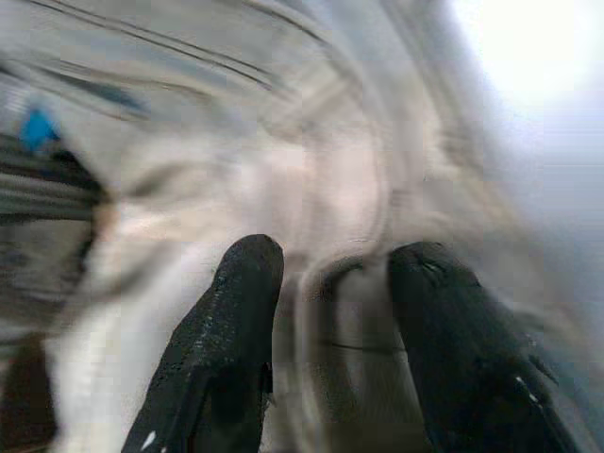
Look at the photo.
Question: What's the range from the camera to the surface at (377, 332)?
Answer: 9.4 cm

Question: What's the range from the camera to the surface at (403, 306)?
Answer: 8.2 cm

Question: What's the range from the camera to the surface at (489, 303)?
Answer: 6.8 cm

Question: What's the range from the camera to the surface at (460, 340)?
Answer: 6.3 cm

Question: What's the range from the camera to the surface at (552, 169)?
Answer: 9.7 cm

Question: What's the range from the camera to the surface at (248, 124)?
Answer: 13.8 cm

